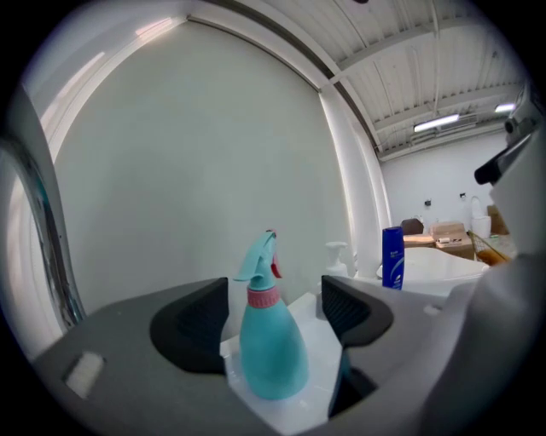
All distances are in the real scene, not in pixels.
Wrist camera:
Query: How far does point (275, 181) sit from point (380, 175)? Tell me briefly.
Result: I get 2.648 m.
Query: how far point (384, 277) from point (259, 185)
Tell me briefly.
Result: 0.416 m
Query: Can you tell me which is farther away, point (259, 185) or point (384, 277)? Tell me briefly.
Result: Point (259, 185) is further.
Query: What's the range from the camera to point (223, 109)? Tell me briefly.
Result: Close to 0.360 m.
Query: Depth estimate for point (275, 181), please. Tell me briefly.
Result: That's 0.463 m.
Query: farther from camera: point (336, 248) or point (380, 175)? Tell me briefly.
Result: Point (380, 175) is deeper.
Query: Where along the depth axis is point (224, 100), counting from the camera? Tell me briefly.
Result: Point (224, 100) sits about 0.367 m away.
